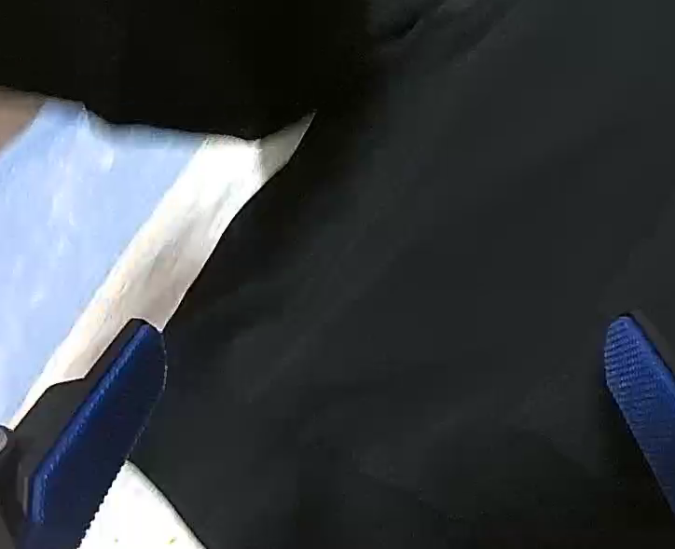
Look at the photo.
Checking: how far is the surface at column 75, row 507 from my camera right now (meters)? approximately 0.08m
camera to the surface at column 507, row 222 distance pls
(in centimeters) approximately 25cm
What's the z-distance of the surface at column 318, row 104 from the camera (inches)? approximately 15in
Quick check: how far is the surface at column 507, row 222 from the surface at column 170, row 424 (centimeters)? approximately 21cm
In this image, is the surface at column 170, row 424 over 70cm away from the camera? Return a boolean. false
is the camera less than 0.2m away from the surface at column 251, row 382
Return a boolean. false
